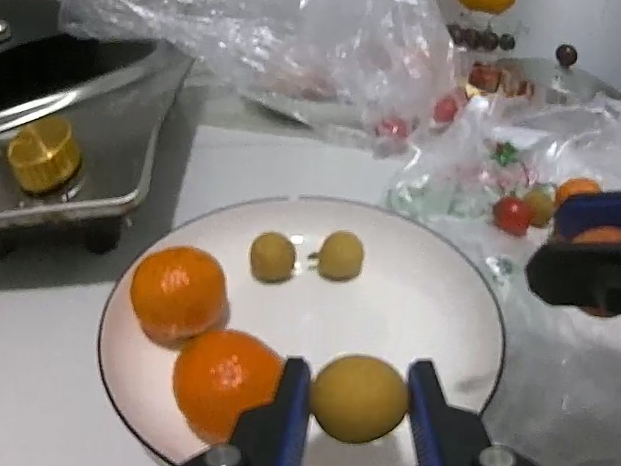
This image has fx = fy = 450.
> What's the distance to the large orange at [225, 372] from the camera position?
0.143 m
> Work out whether the printed plastic bag at [331, 33] or the round yellow-brown fruit at [356, 395] is the more distant one.
The printed plastic bag
> Tell me the distance between the large orange at [225, 372] and the printed plastic bag at [331, 33].
0.316 m
